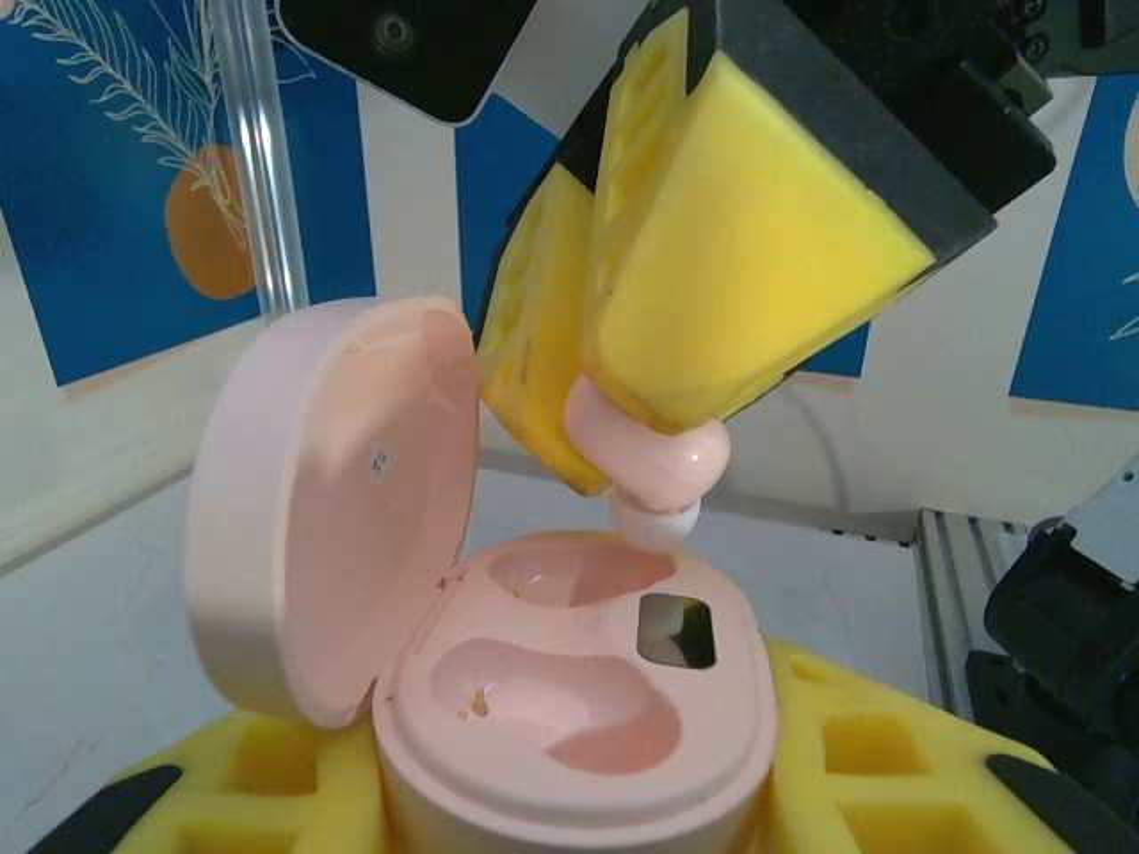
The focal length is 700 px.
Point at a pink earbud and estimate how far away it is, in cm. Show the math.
Pixel: (655, 472)
Endpoints: (577, 449), (707, 492)
Size in the image = √((707 - 577)² + (492 - 449)²) = 137 px
True size ≈ 1.6 cm
Depth = focal length × true size / size in the image = 700 × 1.6 / 137 = 8.2 cm
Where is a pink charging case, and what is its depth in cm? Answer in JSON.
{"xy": [588, 712], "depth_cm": 7.4}
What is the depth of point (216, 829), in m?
0.061
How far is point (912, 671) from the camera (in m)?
0.480
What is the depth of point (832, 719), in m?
0.075
